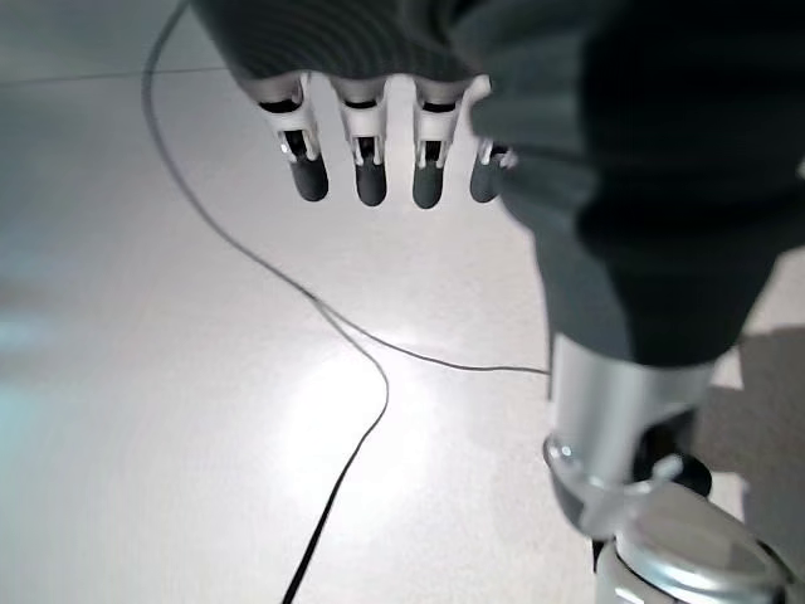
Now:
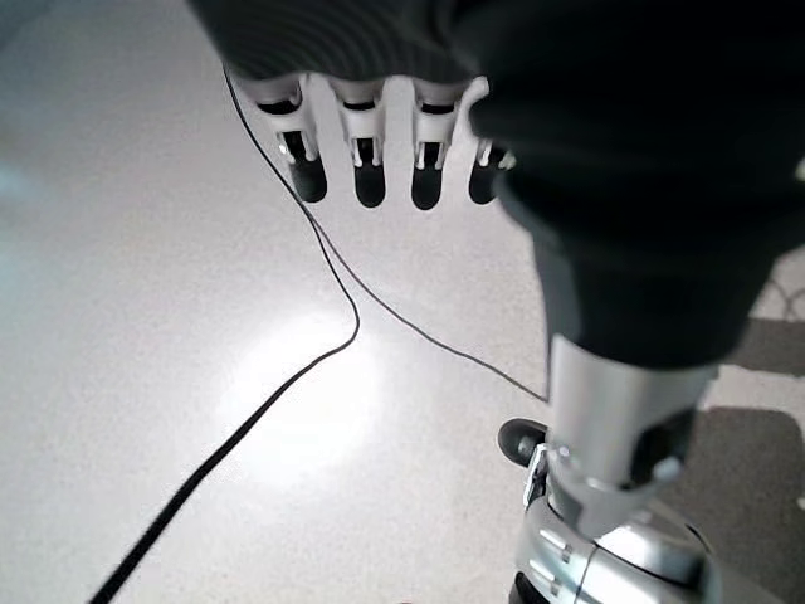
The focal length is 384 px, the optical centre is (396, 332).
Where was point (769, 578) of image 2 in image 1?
out of view
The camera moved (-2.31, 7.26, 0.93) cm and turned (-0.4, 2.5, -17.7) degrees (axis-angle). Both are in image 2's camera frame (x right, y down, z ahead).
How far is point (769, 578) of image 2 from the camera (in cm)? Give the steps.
Match in image 1: out of view, so can't triangulate
Depth ≈ 44.3 cm
